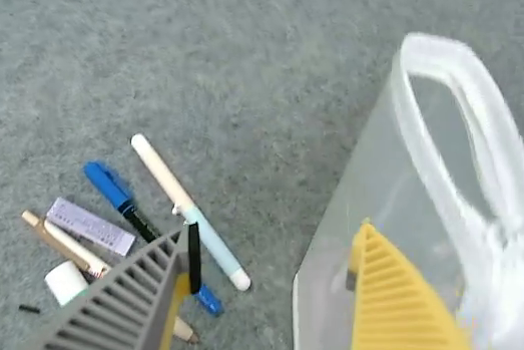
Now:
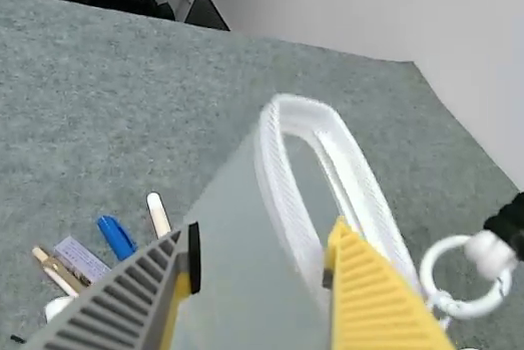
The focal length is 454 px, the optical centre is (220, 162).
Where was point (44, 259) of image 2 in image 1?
[36, 222]
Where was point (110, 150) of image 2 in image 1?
[85, 78]
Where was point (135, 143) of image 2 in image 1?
[112, 62]
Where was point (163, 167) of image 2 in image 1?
[149, 86]
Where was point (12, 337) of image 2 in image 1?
[21, 307]
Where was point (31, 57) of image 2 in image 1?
out of view
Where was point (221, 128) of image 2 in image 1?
[211, 18]
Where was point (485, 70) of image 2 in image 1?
out of view
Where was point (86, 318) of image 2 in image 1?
on the gripper
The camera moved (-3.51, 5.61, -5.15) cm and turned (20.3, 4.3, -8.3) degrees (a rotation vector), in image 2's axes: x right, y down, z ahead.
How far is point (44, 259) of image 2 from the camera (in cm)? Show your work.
In image 1: (36, 222)
Lens distortion: small
Corrected for the turn = (36, 222) rotated by (-20.3, -4.3, 8.3) degrees = (-49, 371)
Disparity in y = 371 − 259 = 112 px
Pixels from centre = 371 − 162 = 209 px
Depth = (focal length × move down − pixels from centre × move ahead) / disparity = (454 × 5.61 − 209 × (-5.15)) / 112 = (2546.94 − (-1076.35)) / 112 = 3623.29 / 112 = 32.4 cm
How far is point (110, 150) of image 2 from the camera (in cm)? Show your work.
In image 1: (85, 78)
Lens distortion: small
Corrected for the turn = (85, 78) rotated by (-20.3, -4.3, 8.3) degrees = (50, 218)
Disparity in y = 218 − 150 = 68 px
Pixels from centre = 218 − 162 = 56 px
Depth = (focal length × move down − pixels from centre × move ahead) / disparity = (454 × 5.61 − 56 × (-5.15)) / 68 = (2546.94 − (-288.4)) / 68 = 2835.34 / 68 = 41.7 cm
